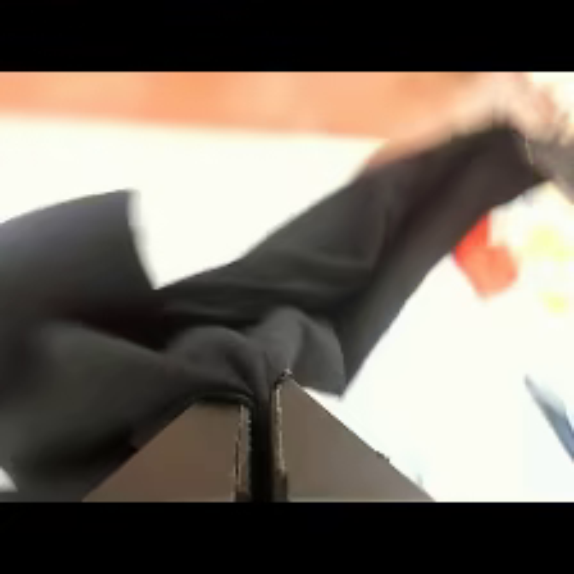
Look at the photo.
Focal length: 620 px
- depth at pixel (162, 188): 80.7 cm.
- pixel (139, 172) camera depth: 79.6 cm.
- pixel (208, 185) to pixel (196, 252) dist: 14.1 cm.
- pixel (196, 252) depth estimate: 77.7 cm.
- distance pixel (139, 172) to pixel (201, 254): 13.5 cm.
- estimated depth of pixel (201, 254): 78.2 cm.
